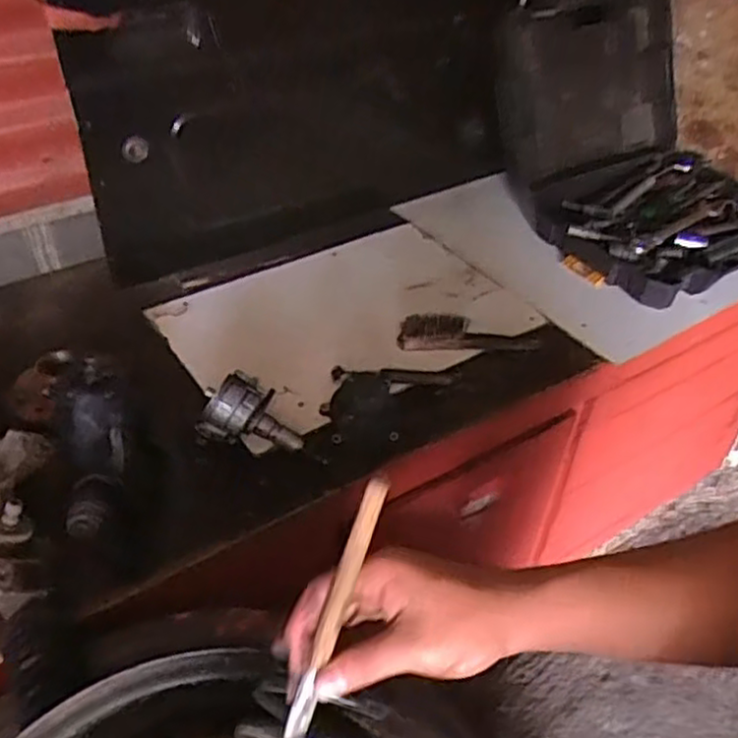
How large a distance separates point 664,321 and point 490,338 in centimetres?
31.6

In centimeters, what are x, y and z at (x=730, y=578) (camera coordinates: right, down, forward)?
(19.3, 11.2, 37.1)

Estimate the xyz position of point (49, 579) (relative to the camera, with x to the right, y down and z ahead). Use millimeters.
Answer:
(-314, 207, 703)

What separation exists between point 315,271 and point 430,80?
1.369ft

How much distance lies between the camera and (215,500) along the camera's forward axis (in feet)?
2.86

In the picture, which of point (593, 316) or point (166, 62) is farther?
point (593, 316)

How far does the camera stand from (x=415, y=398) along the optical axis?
98.3 centimetres

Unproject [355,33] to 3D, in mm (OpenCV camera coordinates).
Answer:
(-22, -553, 1181)

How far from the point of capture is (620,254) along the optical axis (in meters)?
1.19

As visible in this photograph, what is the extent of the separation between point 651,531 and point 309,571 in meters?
1.07

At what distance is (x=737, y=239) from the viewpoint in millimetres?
1211

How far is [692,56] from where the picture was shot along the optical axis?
54.57 inches

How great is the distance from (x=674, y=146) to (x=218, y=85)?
97.5cm

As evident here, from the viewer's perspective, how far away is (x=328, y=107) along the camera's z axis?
1327 millimetres

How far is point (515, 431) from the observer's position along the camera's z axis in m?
1.00

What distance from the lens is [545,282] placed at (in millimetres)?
1208

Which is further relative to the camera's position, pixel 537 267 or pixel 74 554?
pixel 537 267

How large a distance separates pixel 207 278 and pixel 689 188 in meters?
0.92

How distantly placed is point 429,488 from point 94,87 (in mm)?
687

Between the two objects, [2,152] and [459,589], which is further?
[2,152]

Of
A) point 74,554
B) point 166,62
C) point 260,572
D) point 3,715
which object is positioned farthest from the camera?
point 166,62

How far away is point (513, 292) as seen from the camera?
1.18 metres

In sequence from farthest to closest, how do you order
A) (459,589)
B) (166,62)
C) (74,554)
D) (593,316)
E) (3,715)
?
(593,316), (166,62), (74,554), (3,715), (459,589)
